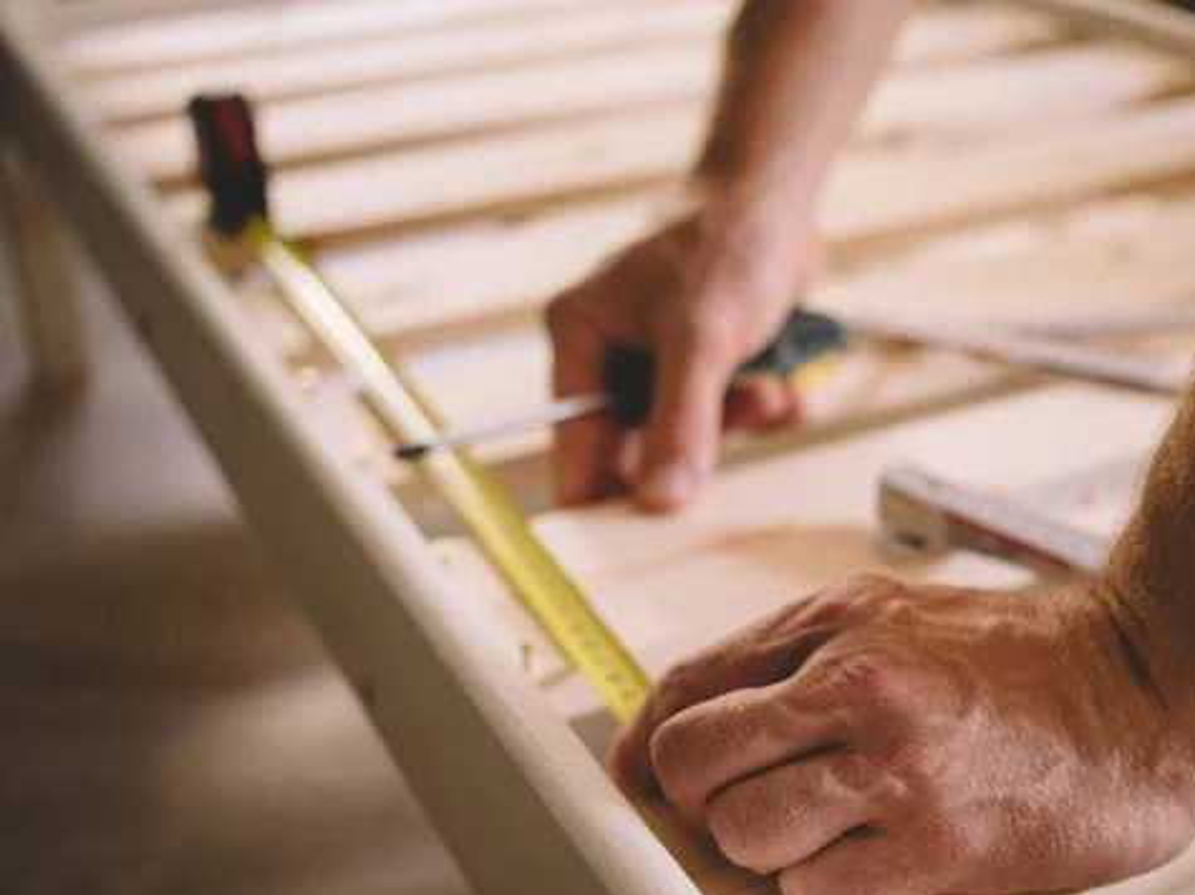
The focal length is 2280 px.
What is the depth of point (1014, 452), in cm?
85.8
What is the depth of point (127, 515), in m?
1.228
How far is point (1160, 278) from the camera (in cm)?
99.6
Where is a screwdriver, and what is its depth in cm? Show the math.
Pixel: (636, 384)
Edge pixels: (394, 455), (848, 334)
Size in the image = √((848 − 394)² + (455 − 334)²) = 470 px
True size ≈ 18.2 cm
Distance = focal length × true size ÷ size in the image = 2280 × 18.2 ÷ 470 = 88.3 cm
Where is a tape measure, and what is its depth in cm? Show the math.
Pixel: (407, 407)
Edge pixels: (190, 104), (634, 709)
Size in the image = √((634 − 190)² + (709 − 104)²) = 750 px
True size ≈ 28.9 cm
Distance = focal length × true size ÷ size in the image = 2280 × 28.9 ÷ 750 = 87.9 cm
